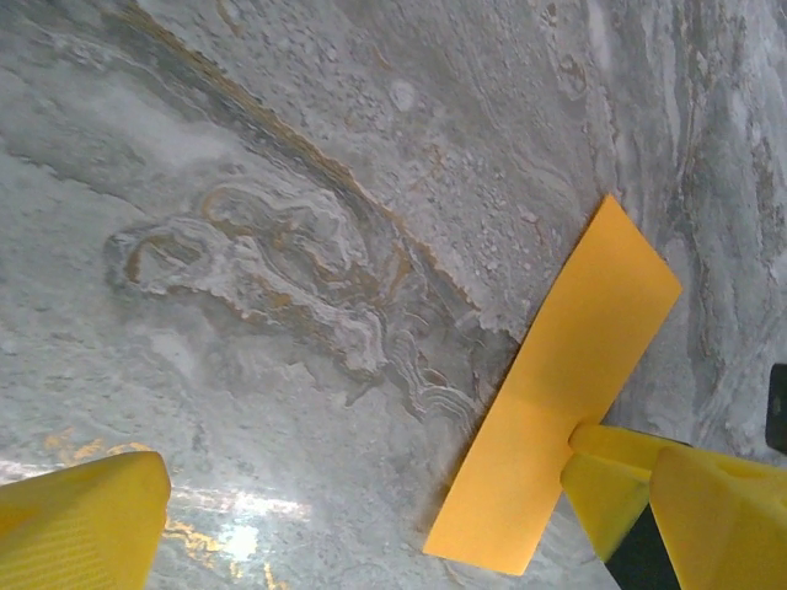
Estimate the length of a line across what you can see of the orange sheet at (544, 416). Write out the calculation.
True size ~ 20.2 cm
Edges: (463, 561), (644, 240)
Size in the image = sqrt((644 - 463)**2 + (561 - 240)**2) = 369 px
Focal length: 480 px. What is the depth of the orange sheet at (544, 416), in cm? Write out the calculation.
Distance from the camera = focal length * true size / size in the image = 480 * 20.2 / 369 = 26.3 cm
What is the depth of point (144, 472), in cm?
8.6
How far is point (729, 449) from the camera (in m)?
0.43
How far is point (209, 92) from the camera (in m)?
0.14
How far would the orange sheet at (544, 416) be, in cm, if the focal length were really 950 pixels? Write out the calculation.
Distance from the camera = focal length * true size / size in the image = 950 * 20.2 / 369 = 52.0 cm
